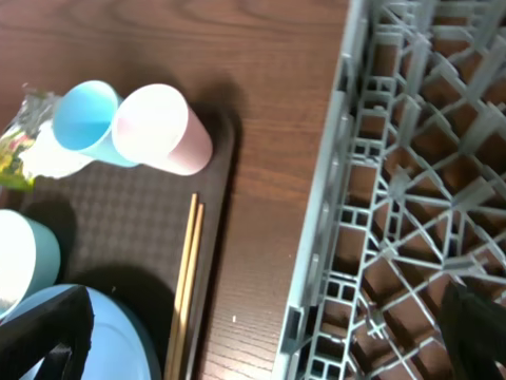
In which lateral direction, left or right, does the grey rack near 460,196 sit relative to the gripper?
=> right
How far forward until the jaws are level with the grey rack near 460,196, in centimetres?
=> 17.8 centimetres
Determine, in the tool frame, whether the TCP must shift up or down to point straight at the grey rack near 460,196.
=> down
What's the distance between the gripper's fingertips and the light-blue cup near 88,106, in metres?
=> 0.343 metres
